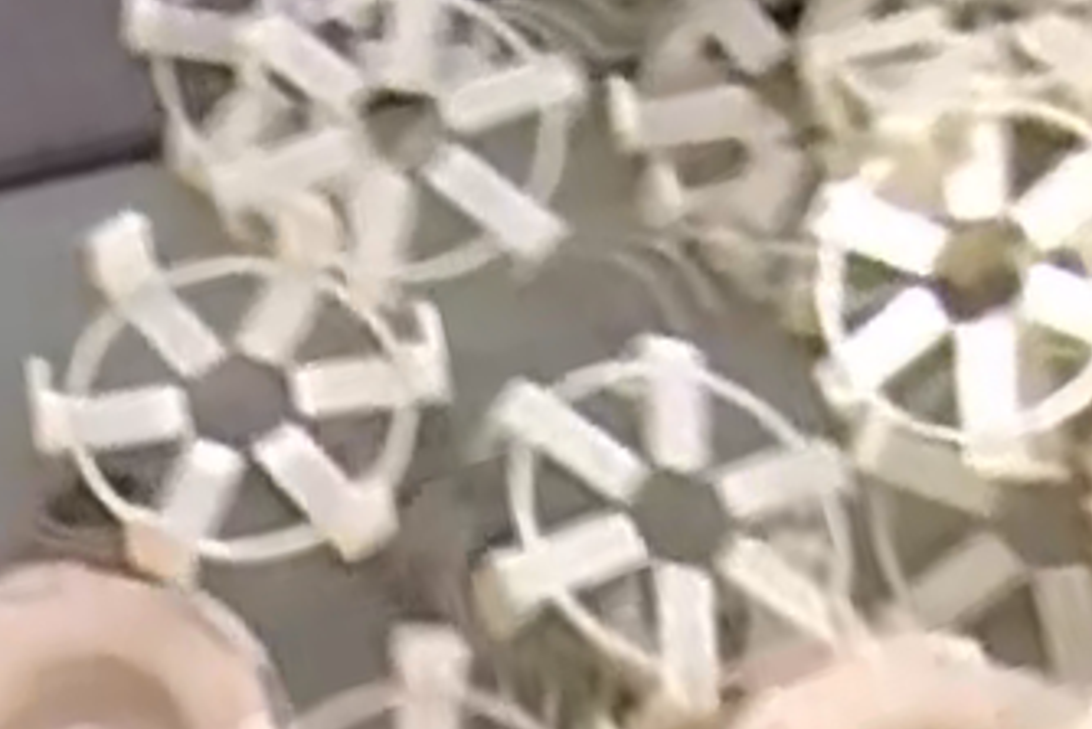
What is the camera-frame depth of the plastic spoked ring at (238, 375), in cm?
34.4
